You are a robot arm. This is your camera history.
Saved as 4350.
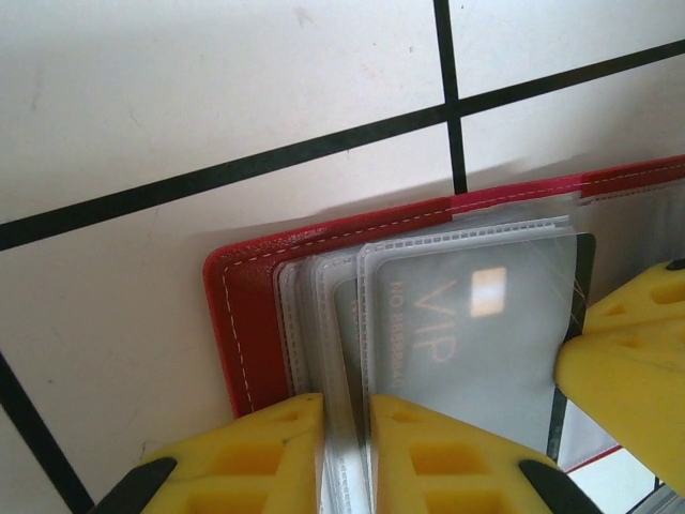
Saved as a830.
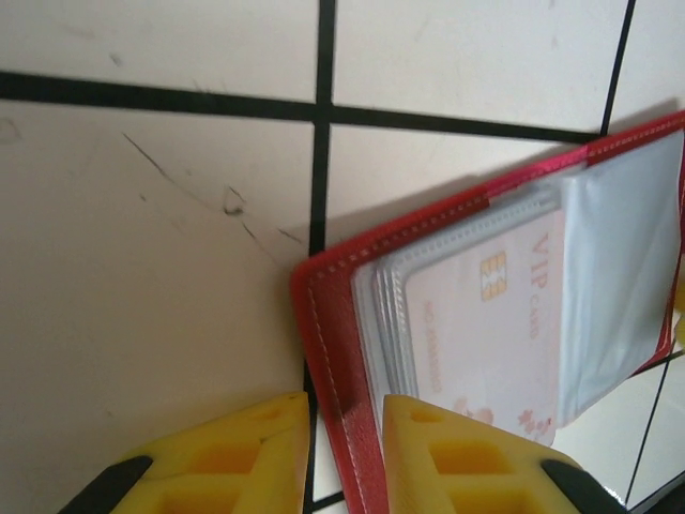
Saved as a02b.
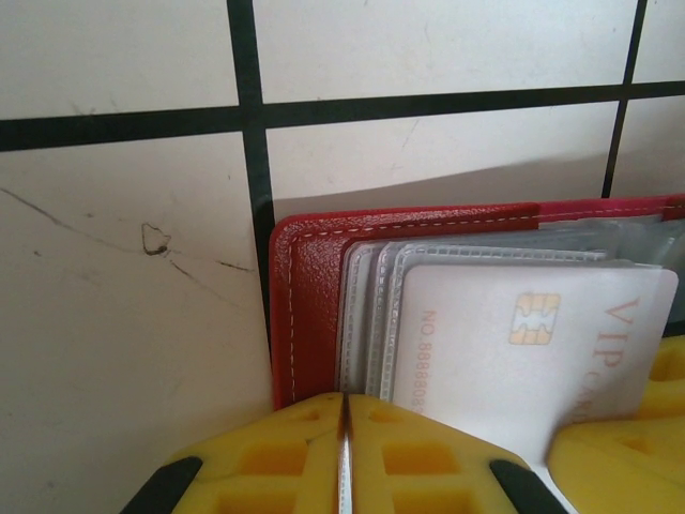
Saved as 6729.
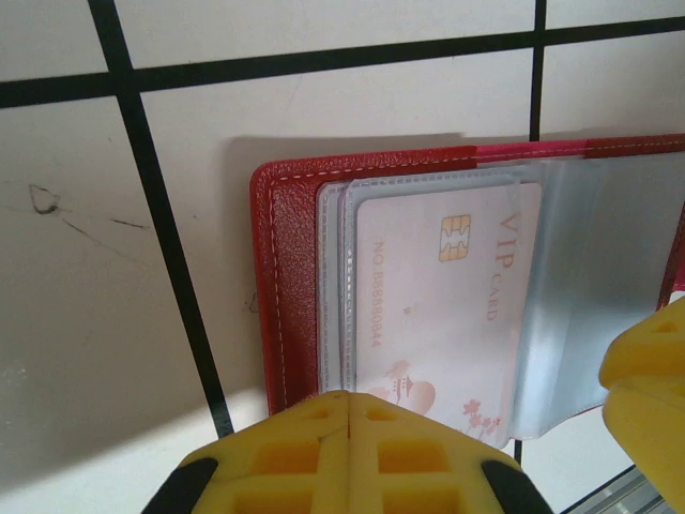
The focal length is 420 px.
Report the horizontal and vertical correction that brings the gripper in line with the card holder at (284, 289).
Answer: Left by 14 mm; up by 25 mm
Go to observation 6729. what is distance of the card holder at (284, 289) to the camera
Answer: 93 mm
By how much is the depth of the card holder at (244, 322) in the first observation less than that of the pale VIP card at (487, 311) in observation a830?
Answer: 23 mm
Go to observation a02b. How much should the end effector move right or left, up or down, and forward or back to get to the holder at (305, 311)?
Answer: Left by 8 mm; up by 27 mm; forward by 0 mm
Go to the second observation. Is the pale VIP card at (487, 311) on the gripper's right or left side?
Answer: Right
